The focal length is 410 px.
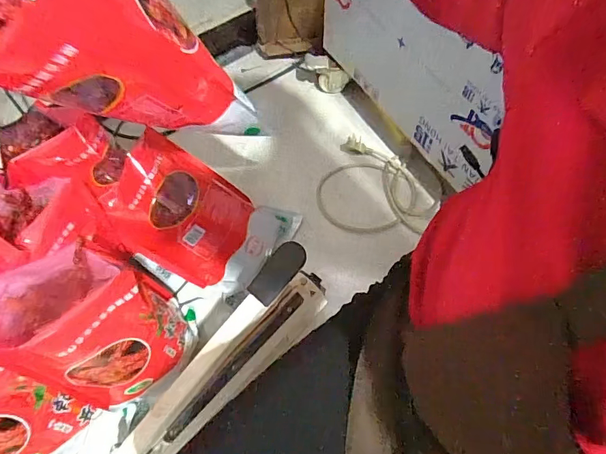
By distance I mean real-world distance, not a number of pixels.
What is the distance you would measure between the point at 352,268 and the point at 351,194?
174 millimetres

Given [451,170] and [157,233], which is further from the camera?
[451,170]

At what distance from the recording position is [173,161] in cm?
68.5

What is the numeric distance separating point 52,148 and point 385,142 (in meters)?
0.656

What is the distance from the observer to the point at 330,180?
0.876 m

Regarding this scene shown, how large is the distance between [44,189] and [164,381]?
31.8 cm

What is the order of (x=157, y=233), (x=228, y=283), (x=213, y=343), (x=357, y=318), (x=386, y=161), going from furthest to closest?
(x=386, y=161) > (x=228, y=283) > (x=157, y=233) > (x=213, y=343) > (x=357, y=318)

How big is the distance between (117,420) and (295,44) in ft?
2.886

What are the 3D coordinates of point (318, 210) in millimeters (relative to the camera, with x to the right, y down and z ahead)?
(32, -33, 833)

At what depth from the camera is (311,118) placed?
0.982 metres

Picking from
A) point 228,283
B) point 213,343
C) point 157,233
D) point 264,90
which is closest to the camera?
point 213,343

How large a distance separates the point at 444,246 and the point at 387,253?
1.427 ft

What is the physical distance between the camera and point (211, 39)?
1.023 meters

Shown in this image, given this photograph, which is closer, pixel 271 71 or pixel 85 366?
pixel 85 366

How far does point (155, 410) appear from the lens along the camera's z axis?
0.542m

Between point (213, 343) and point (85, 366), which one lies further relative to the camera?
point (213, 343)

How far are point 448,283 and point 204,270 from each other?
0.464 meters

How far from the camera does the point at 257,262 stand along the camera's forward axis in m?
0.726

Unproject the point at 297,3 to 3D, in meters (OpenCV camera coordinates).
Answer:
(-0.011, -0.480, 0.881)

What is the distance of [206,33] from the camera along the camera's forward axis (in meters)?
1.007

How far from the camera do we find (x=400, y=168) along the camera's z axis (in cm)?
89.7

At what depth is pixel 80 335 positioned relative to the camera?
45.5cm

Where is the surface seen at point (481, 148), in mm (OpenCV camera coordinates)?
(282, -124, 635)
